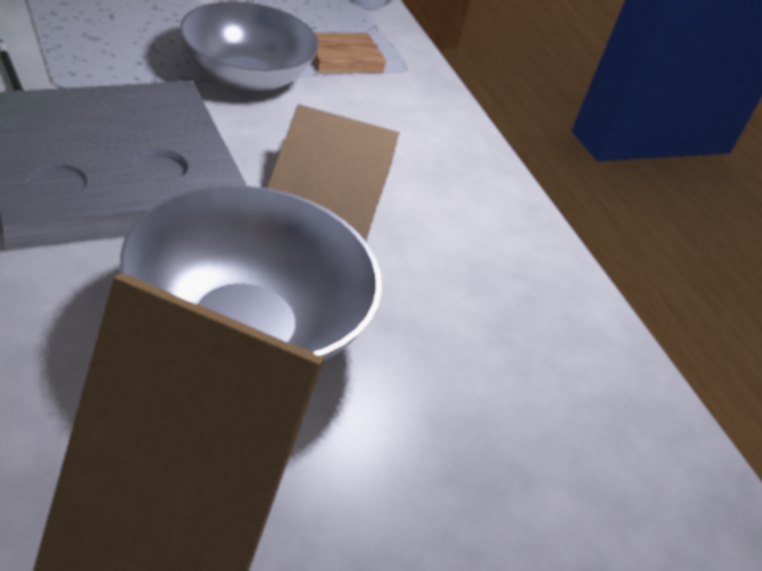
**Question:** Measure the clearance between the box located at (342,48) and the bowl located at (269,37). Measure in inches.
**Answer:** About 0.8 inches

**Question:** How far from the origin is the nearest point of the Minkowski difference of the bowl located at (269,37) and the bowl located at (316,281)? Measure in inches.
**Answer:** About 7.9 inches

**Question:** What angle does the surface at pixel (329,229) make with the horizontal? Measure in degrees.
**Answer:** About 70 deg

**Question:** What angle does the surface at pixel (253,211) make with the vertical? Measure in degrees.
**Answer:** About 27 deg

